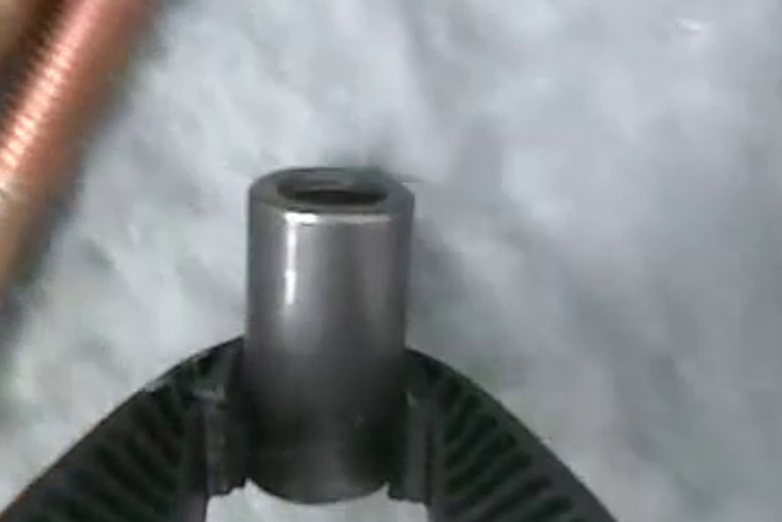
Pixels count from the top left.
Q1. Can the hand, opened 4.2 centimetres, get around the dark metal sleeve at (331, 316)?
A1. yep

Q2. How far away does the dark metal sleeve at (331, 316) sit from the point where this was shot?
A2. In camera coordinates, the dark metal sleeve at (331, 316) has a depth of 109 millimetres.

